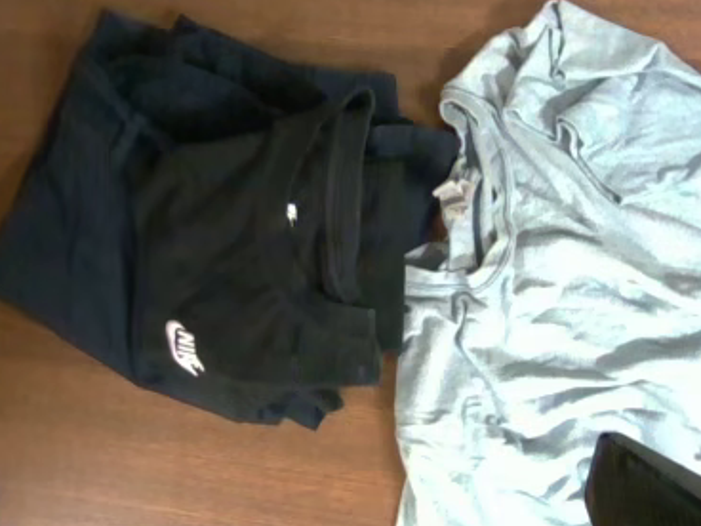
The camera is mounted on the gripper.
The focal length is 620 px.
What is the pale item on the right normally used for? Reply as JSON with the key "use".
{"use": "wearing as clothing"}
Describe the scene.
Several pieces of clothing lie on a brown wooden surface. Dark garments are loosely folded in a pile on the left, and a pale grey garment is spread out, wrinkled, on the right. A dark object, probably part of the gripper, pokes in at the bottom right corner.
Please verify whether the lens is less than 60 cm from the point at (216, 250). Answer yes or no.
yes
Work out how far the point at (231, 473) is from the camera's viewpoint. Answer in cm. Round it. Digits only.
46
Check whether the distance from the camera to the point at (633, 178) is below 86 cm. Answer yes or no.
yes
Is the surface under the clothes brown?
Yes, the surface is brown.
